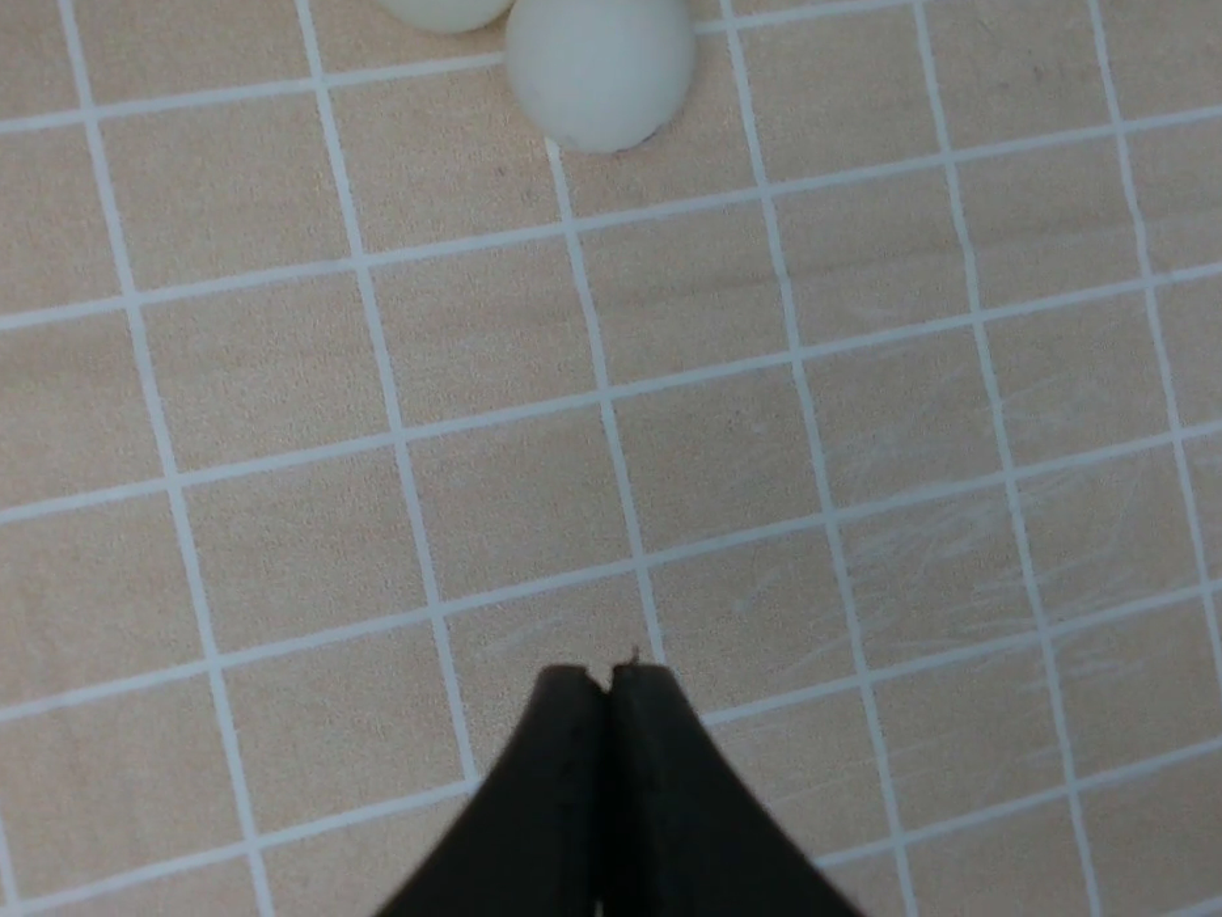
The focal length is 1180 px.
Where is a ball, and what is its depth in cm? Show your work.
Pixel: (600, 37)
Edge pixels: (506, 63), (694, 63)
Span in pixels = 694 - 506 = 188 px
True span ≈ 3.8 cm
Distance = focal length × true span / span in pixels = 1180 × 3.8 / 188 = 23.9 cm
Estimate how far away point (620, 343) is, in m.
0.268
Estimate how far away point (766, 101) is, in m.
0.276
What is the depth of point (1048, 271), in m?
0.291
